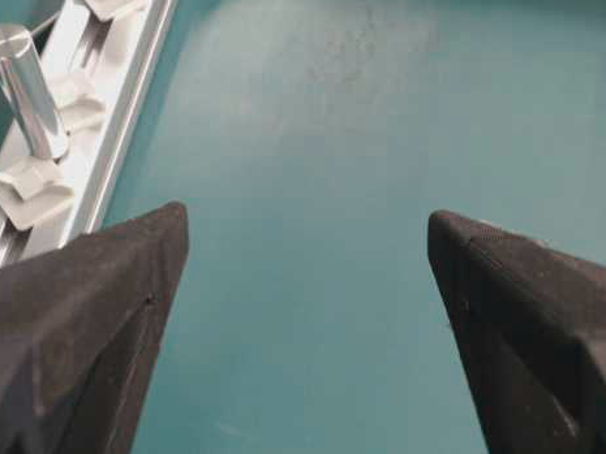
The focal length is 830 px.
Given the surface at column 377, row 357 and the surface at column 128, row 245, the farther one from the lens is the surface at column 377, row 357.
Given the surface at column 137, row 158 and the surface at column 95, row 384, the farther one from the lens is the surface at column 137, row 158.
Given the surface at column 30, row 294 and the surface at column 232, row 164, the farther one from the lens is the surface at column 232, row 164.
